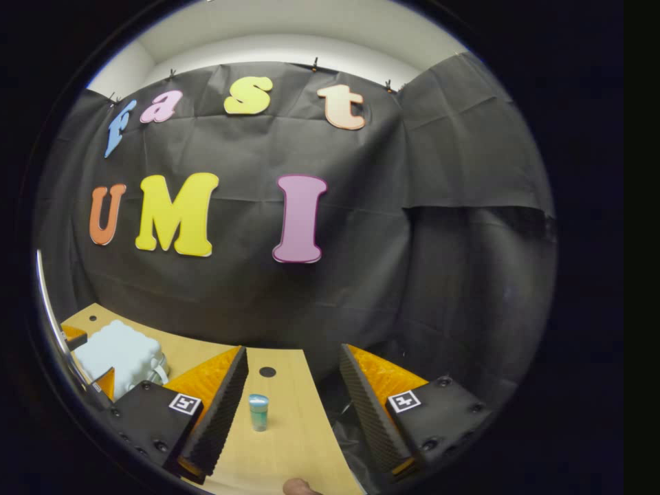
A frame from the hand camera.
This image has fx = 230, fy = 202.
Query: The surface at column 171, row 150 from the surface at column 306, row 154, distance? In centimeters, please.
Result: 51.8cm.
Query: the depth at the surface at column 328, row 165? In centimeters, please.
Result: 76.0cm.
Query: From the camera's point of view, is the surface at column 251, row 181 more than 29cm away? Write 1 for yes and 0 for no.
Result: 1
